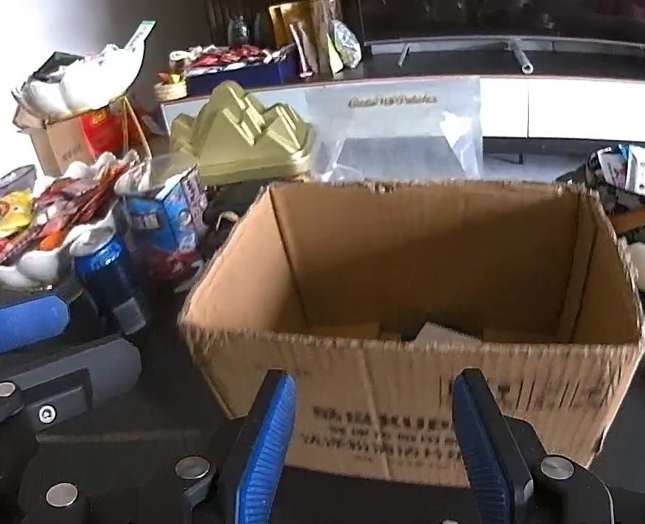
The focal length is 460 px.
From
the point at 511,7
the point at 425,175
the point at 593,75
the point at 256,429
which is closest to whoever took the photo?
the point at 256,429

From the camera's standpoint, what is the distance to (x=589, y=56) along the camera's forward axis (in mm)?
1287

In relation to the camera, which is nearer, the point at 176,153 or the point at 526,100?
the point at 176,153

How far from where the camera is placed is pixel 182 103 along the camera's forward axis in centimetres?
152.6

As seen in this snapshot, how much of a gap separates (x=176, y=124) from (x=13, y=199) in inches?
11.00

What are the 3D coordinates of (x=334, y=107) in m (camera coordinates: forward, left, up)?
(0.505, -0.011, 0.177)

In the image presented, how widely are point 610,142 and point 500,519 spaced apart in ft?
4.938

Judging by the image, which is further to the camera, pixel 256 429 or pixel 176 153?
pixel 176 153

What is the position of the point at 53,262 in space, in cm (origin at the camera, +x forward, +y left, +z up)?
(44.5, 30.0, -0.1)

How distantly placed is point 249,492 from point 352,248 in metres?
0.283

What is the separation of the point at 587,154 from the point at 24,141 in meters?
2.610

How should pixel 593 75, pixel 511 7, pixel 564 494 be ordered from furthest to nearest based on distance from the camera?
1. pixel 511 7
2. pixel 593 75
3. pixel 564 494

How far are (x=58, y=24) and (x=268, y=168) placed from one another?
2.507m

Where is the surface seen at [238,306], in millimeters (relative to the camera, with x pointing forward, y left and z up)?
(298, 55, -29)

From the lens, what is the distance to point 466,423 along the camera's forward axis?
10.2 cm

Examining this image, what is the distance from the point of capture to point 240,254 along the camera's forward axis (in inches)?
11.79

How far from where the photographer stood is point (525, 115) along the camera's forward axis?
1253 mm

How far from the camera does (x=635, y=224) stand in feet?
1.303

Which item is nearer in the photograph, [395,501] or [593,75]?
[395,501]

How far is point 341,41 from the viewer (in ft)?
4.797

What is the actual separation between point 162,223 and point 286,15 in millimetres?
1365

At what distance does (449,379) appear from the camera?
19.5cm

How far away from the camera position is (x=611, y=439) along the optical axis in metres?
0.267
